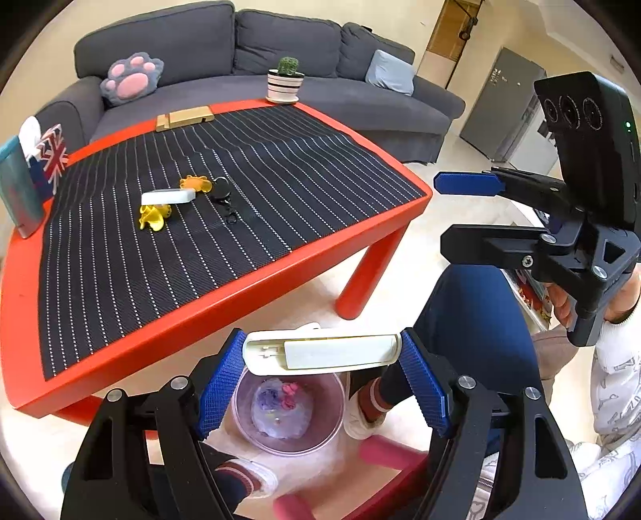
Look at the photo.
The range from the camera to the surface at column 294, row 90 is 50 cm.
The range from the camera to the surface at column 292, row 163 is 35 cm.
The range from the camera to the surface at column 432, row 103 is 135 cm.
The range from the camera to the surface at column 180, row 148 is 32 cm.
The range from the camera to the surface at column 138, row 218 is 23 cm.
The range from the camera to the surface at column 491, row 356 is 23 cm.
